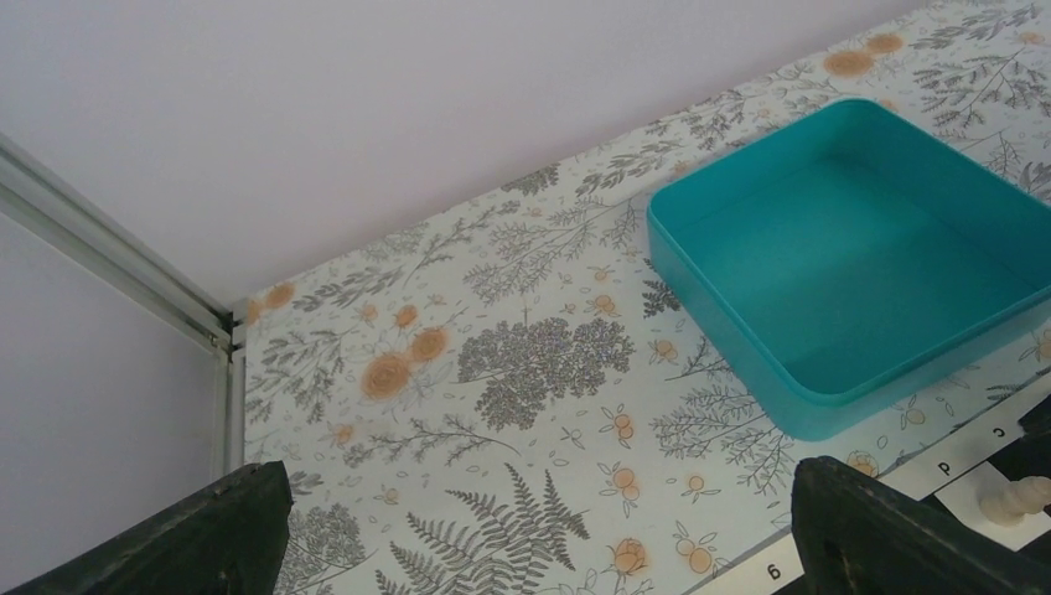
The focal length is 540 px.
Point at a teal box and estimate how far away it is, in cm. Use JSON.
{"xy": [852, 254], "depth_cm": 37.4}
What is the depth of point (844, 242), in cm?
38.1
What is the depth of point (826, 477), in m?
0.083
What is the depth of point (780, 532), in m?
0.292
